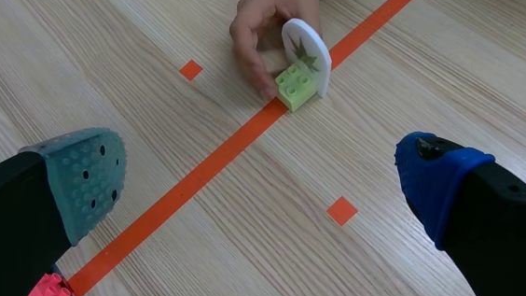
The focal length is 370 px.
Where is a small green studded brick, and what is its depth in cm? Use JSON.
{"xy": [296, 85], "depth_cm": 35.2}
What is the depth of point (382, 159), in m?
0.335
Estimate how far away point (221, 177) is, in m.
0.339
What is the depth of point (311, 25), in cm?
34.5
